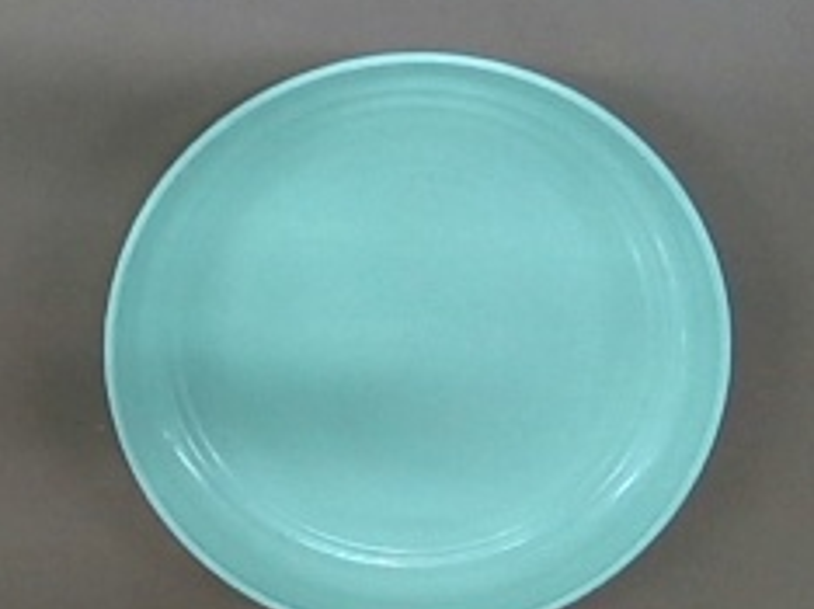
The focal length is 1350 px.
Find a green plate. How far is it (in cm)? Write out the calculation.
Pixel: (419, 325)
Edge pixels: (106, 346), (728, 346)
Size in pixels = 728 - 106 = 622 px
Actual size: about 19.6 cm
Distance = focal length * actual size / size in pixels = 1350 * 19.6 / 622 = 42.5 cm
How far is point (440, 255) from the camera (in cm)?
44.0
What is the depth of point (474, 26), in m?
0.424
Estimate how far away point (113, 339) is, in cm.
43.1
